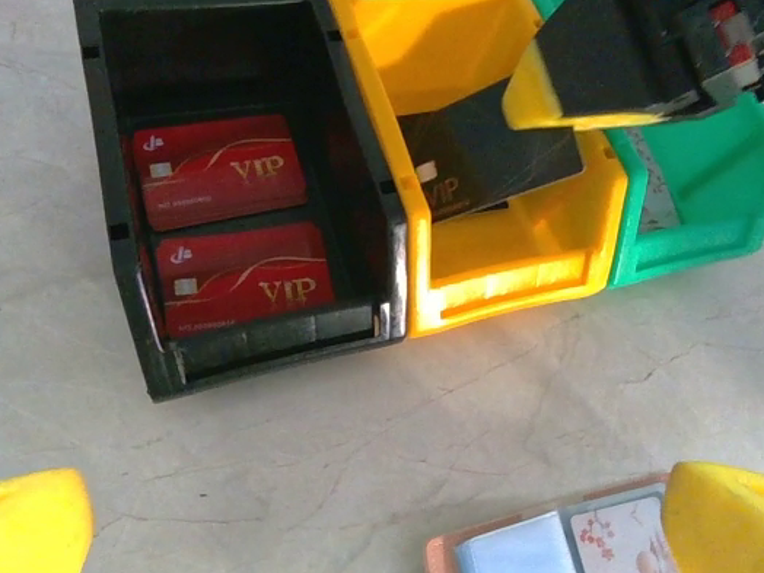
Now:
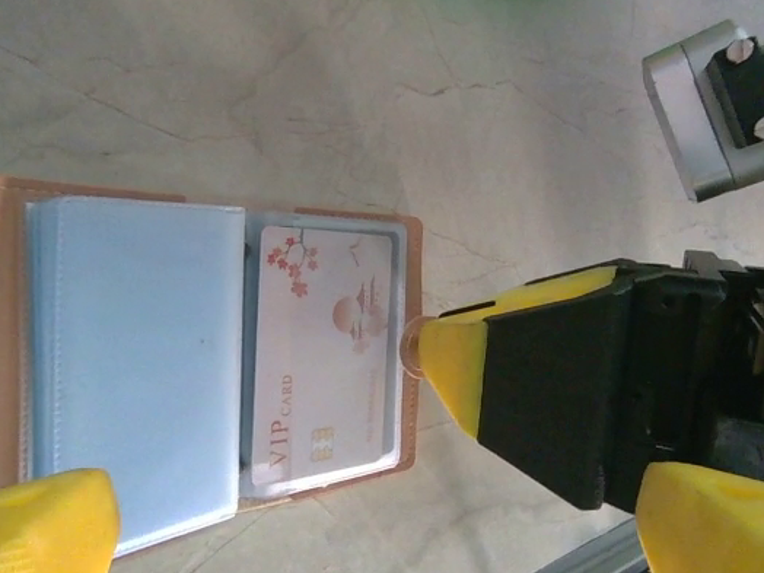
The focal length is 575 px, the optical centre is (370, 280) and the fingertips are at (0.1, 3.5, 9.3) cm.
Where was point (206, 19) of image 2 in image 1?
[494, 398]
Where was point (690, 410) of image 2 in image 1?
out of view
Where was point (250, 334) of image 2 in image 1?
out of view
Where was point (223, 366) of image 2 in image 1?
out of view
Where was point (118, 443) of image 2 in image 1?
out of view
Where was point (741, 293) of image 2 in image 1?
out of view
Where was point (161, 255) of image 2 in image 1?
[524, 558]
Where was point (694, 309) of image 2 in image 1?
out of view
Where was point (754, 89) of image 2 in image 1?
out of view
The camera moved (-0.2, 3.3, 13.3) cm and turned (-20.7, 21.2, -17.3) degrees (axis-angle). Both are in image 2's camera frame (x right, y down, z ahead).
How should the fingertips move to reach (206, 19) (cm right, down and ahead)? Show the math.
Same point in image 1: (494, 398)
Lens distortion: small
Corrected for the turn = (494, 398) rotated by (20.7, -21.2, 17.3) degrees = (271, 187)
Disparity in y = 187 - 19 = 168 px
Pixels from centre = 187 - 280 = -93 px
Depth = (focal length * move down - pixels from centre * move ahead) / disparity = (575 * 3.3 - (-93) * 13.3) / 168 = (1897.5 - (-1236.9)) / 168 = 3134.4 / 168 = 18.7 cm
Right of the camera = (x - centre x) * depth / focal length = (206 - 370) * 18.7 / 575 = -5.3 cm
Down from the camera = (y - centre y) * depth / focal length = (19 - 280) * 18.7 / 575 = -8.5 cm
Offset = (right, down, depth) - fingertips = (-5.3, -8.5, 18.7) - (0.1, 3.5, 9.3) = (-5.4, -12.0, 9.4) cm
Between the fingers? no
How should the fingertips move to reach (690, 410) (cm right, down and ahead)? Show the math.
Same point in image 1: out of view, so can't triangulate
Depth ≈ 13.7 cm
Right of the camera = (x - centre x) * depth / focal length = (690 - 370) * 13.7 / 575 = 7.6 cm
Down from the camera = (y - centre y) * depth / focal length = (410 - 280) * 13.7 / 575 = 3.1 cm
Offset = (right, down, depth) - fingertips = (7.6, 3.1, 13.7) - (0.1, 3.5, 9.3) = (7.5, -0.4, 4.4) cm
Between the fingers? no
